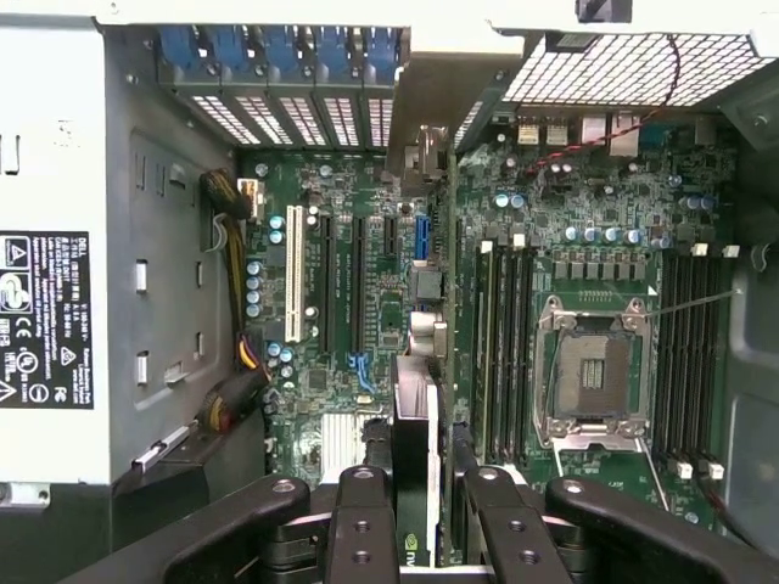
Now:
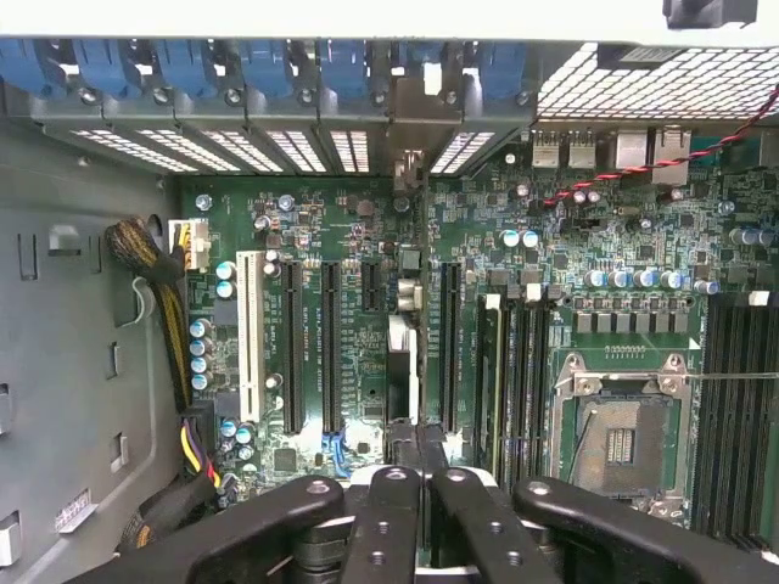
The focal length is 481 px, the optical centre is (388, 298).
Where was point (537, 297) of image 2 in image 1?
[522, 244]
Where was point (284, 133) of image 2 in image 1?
[336, 101]
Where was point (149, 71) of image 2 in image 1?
[252, 54]
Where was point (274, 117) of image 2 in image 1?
[333, 85]
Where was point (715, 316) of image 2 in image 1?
[667, 267]
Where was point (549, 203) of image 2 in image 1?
[531, 171]
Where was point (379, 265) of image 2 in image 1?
[397, 220]
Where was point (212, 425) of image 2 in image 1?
[261, 346]
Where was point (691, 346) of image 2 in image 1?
[650, 292]
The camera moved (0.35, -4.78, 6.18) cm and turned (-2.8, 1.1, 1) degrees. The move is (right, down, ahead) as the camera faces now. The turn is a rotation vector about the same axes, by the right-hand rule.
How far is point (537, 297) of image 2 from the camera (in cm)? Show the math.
In image 1: (522, 244)
Lens distortion: small
With the camera's turn undone = (522, 244) rotated by (2.8, -1.1, -1) degrees = (512, 218)
Parallax in y = 218 - 297 = -79 px
Pixels from centre = 218 - 298 = -80 px
Depth = (focal length * move down - pixels from centre * move ahead) / parallax = (481 * (-4.78) - (-80) * 6.18) / (-79) = (-2299.18 - (-494.4)) / (-79) = -1804.78 / (-79) = 22.8 cm
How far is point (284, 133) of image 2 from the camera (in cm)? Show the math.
In image 1: (336, 101)
Lens distortion: small
With the camera's turn undone = (336, 101) rotated by (2.8, -1.1, -1) degrees = (322, 74)
Parallax in y = 74 - 133 = -59 px
Pixels from centre = 74 - 298 = -224 px
Depth = (focal length * move down - pixels from centre * move ahead) / parallax = (481 * (-4.78) - (-224) * 6.18) / (-59) = (-2299.18 - (-1384.32)) / (-59) = -914.86 / (-59) = 15.5 cm
